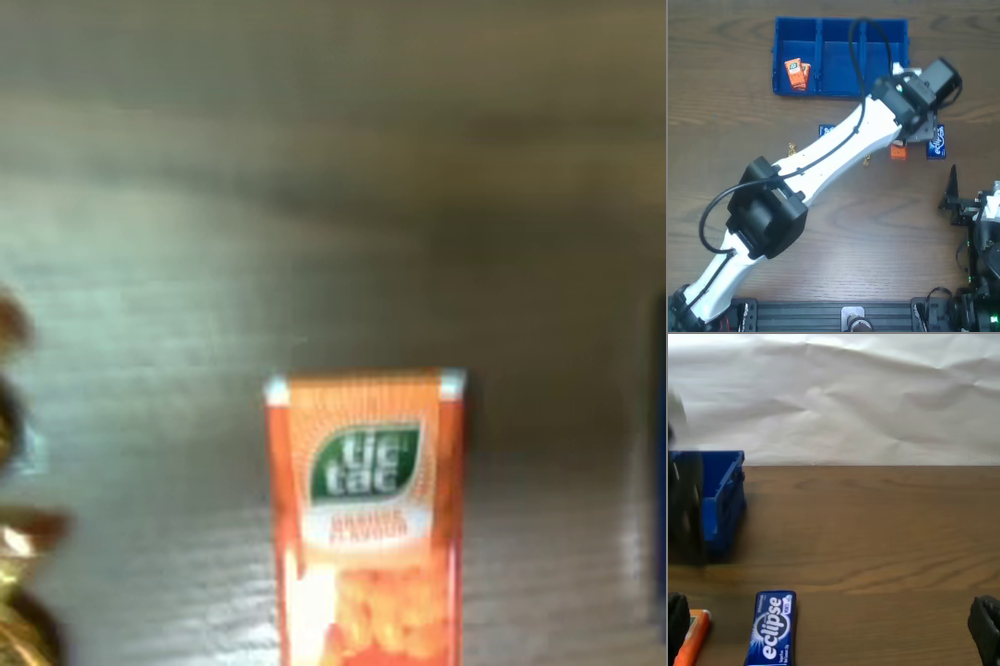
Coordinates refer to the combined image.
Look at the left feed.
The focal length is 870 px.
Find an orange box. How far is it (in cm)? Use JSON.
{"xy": [365, 533], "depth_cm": 16.6}
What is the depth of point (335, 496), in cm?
16.3
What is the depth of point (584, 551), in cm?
19.2
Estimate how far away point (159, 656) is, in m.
0.179
